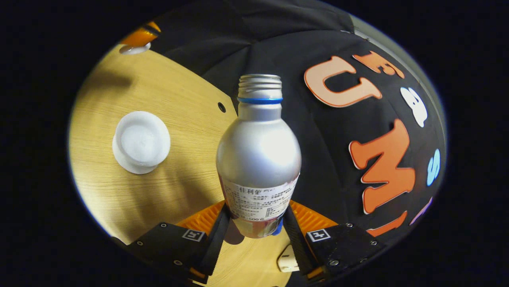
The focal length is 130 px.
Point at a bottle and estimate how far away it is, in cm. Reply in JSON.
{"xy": [259, 160], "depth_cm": 7.1}
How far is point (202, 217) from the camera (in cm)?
9.7
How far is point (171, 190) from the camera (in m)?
0.20
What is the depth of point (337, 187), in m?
0.39
